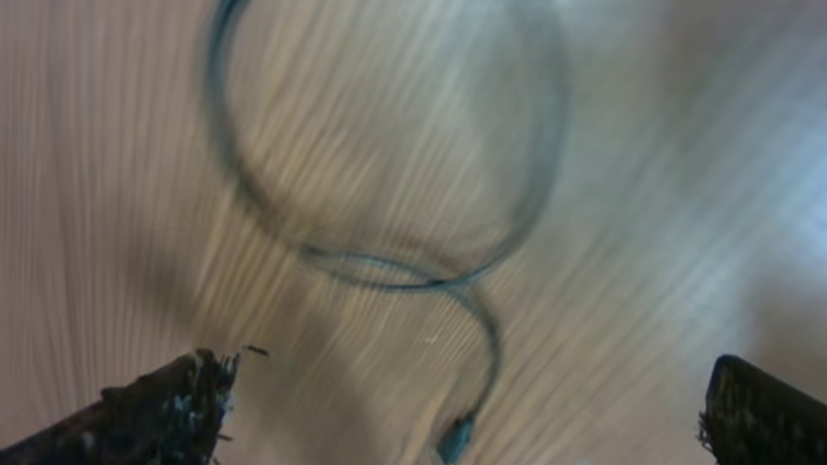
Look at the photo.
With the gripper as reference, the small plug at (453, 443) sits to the left.
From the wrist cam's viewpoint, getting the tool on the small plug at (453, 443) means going down.
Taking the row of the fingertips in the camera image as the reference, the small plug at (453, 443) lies below it.
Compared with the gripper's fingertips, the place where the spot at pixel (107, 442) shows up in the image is lower.
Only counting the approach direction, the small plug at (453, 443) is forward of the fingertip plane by 145 millimetres.
